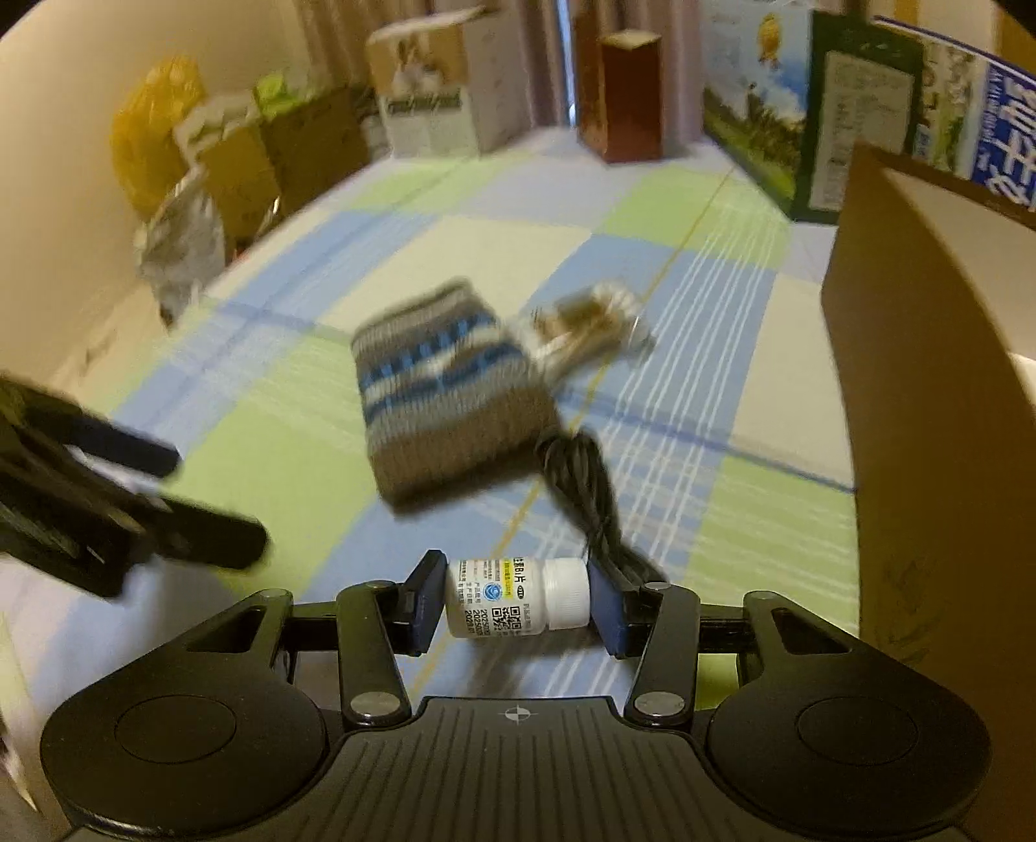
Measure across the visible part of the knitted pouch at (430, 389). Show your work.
Physical size ≈ 8.4 cm
Opposite edges: (364, 419), (520, 349)
Size in the image = √((520 − 364)² + (419 − 349)²) = 171 px
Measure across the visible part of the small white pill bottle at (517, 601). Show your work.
Physical size ≈ 2.3 cm
Opposite edges: (516, 557), (519, 635)
Size in the image = √((519 − 516)² + (635 − 557)²) = 78 px
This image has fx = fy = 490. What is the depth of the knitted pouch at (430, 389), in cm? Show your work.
Depth = focal length × physical size / size in the image = 490 × 8.4 / 171 = 24.1 cm
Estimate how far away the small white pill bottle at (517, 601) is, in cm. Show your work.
Depth = focal length × physical size / size in the image = 490 × 2.3 / 78 = 14.4 cm
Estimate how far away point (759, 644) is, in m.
0.069
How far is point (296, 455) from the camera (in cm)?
25.0
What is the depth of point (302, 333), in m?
0.325
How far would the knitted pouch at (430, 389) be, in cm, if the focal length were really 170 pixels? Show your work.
Depth = focal length × physical size / size in the image = 170 × 8.4 / 171 = 8.4 cm
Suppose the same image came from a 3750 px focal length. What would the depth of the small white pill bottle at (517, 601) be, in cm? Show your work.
Depth = focal length × physical size / size in the image = 3750 × 2.3 / 78 = 110.6 cm
